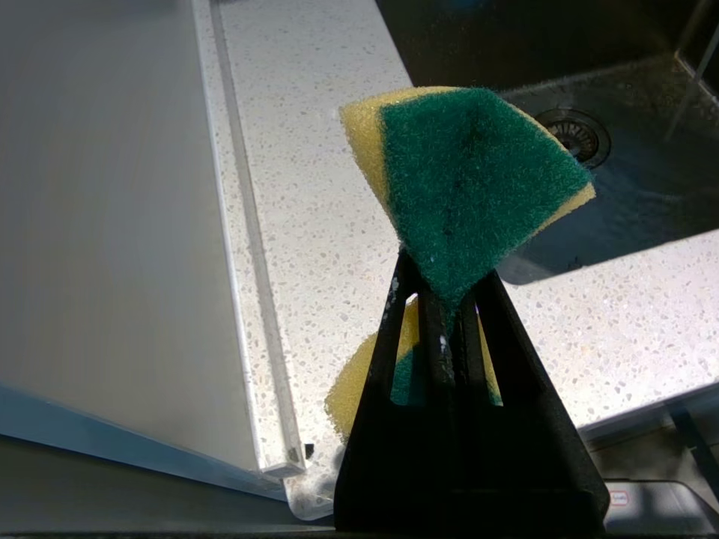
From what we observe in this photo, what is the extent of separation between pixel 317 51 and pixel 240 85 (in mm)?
83

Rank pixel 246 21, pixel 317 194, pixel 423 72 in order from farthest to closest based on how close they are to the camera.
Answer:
1. pixel 423 72
2. pixel 246 21
3. pixel 317 194

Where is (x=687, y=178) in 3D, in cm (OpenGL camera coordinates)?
(44.3, 12.3, -62.0)

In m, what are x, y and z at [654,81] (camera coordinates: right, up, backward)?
(0.451, 0.288, -0.707)

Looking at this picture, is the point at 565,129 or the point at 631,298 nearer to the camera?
the point at 631,298

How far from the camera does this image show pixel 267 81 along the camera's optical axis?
1.546 ft

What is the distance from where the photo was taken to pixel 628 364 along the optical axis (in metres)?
0.29

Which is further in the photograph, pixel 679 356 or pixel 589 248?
pixel 589 248

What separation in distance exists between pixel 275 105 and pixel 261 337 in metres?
0.23

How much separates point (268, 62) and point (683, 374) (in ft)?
1.45

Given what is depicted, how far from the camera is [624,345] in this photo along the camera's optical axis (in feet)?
0.98

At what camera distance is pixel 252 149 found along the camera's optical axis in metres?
0.43

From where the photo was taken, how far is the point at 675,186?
0.62 meters

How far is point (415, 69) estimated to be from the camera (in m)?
0.66

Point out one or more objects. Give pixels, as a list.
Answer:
- sponge [466,180]

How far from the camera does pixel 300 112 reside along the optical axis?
1.463 feet

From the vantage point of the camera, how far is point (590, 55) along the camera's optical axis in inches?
27.22

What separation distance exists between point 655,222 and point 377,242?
0.43 meters
